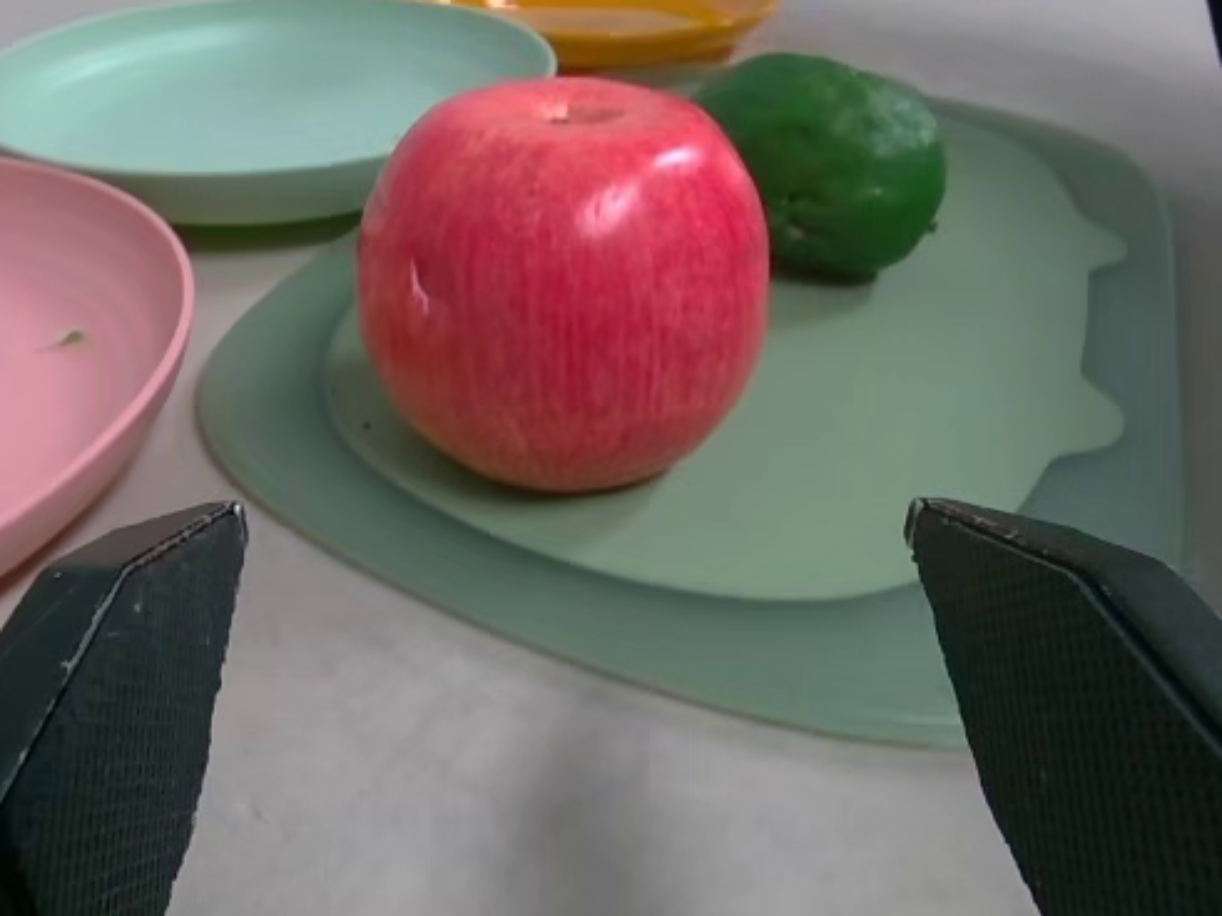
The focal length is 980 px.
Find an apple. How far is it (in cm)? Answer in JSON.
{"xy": [566, 232], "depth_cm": 15.4}
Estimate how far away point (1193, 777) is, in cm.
6.1
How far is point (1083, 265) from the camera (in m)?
0.27
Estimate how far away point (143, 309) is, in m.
0.23
